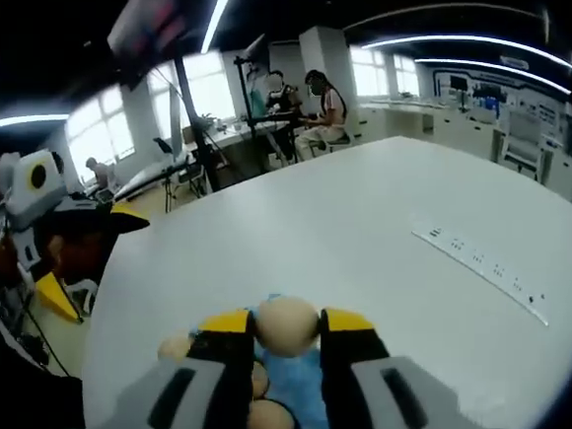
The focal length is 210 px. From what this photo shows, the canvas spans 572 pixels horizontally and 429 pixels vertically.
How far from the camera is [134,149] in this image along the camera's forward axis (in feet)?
10.789

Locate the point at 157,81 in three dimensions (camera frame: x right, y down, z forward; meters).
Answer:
(-2.591, -2.673, 2.908)

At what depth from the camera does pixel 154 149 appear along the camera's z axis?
3.475m

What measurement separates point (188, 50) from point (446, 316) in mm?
4774

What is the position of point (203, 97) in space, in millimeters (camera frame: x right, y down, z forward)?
(-1657, -2355, 3435)

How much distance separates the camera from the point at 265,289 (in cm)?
24.6

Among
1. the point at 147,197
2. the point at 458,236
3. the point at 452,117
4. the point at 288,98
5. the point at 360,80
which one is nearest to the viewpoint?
the point at 458,236

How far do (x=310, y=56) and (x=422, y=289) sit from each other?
442.8 centimetres

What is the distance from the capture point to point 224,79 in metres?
3.449

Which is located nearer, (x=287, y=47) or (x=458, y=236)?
(x=458, y=236)

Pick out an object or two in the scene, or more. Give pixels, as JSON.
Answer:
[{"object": "egg tray", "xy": [303, 405]}]

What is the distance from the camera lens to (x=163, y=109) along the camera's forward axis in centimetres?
322.0

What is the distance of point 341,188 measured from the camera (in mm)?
444

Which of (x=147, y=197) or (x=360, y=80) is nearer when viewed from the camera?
(x=147, y=197)

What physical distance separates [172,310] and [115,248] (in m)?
0.350

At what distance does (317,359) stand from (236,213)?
0.348m

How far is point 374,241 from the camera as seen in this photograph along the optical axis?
281mm

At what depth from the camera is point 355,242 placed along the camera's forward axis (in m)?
0.289
